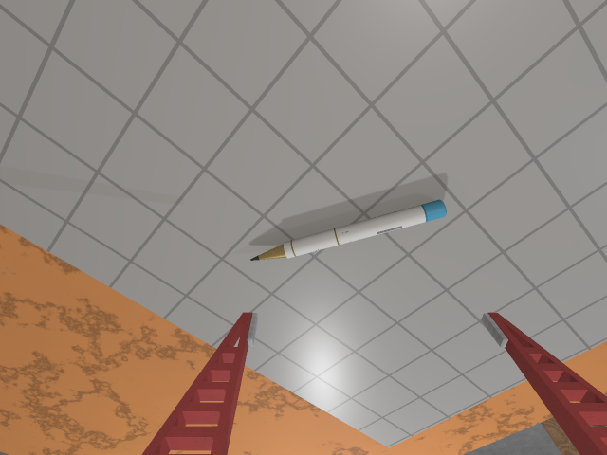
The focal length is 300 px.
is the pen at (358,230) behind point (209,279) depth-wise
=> no
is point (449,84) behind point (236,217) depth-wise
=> no
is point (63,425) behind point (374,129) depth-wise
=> yes
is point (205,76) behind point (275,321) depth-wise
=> no
